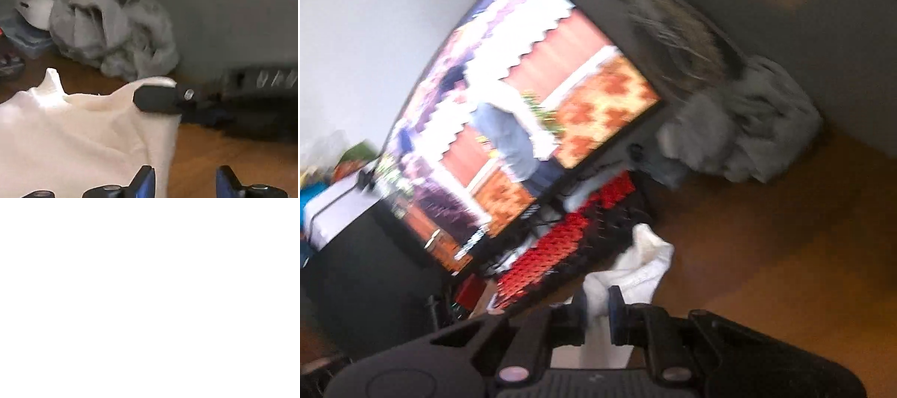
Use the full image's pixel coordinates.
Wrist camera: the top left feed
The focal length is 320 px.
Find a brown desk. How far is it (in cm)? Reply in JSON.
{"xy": [232, 156], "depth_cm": 33.5}
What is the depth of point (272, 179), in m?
0.32
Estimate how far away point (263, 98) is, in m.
0.18
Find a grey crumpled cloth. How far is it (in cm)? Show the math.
Location: (116, 37)
Opposite edges: (109, 77), (118, 1)
Span in pixels = √((118 - 109)² + (77 - 1)²) = 77 px
True span ≈ 10.2 cm
Distance from the camera = focal length · true span / span in pixels = 320 · 10.2 / 77 = 42.4 cm
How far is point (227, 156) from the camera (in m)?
0.33
